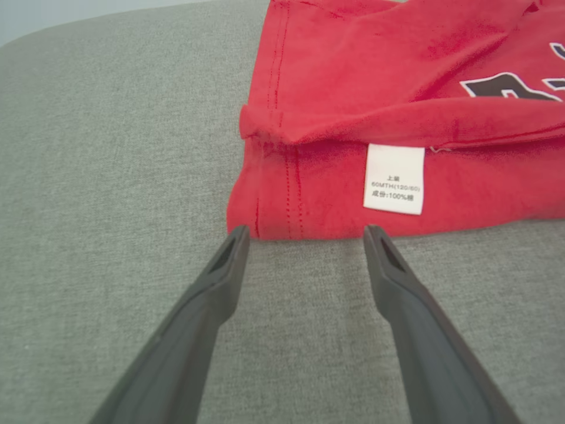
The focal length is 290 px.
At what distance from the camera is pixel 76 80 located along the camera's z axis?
0.211 metres

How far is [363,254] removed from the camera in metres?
0.123

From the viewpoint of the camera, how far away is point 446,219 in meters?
0.120

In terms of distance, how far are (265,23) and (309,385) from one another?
229mm

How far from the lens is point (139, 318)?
0.401ft

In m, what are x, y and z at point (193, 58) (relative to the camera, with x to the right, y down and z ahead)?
(-0.064, -0.110, 0.207)

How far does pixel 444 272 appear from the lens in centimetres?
11.7

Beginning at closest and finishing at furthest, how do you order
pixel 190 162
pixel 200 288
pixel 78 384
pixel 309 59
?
pixel 200 288, pixel 78 384, pixel 190 162, pixel 309 59

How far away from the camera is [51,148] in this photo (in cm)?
17.6

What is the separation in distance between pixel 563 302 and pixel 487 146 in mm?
75

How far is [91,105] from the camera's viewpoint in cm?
19.1

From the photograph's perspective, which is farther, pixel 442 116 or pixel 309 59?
pixel 309 59

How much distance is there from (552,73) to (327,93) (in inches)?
5.73

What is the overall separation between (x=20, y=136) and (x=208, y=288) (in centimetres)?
19.5

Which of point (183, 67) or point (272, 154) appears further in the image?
point (183, 67)

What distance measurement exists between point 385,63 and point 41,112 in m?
0.230

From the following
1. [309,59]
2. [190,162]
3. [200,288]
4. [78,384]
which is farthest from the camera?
[309,59]

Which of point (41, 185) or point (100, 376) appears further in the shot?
point (41, 185)

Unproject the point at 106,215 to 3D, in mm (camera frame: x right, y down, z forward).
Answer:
(-86, 2, 146)

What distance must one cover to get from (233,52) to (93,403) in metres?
0.212

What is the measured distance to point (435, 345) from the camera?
0.061 m

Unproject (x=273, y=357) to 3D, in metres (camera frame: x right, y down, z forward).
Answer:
(-0.003, 0.056, 0.112)

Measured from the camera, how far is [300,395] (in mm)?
106
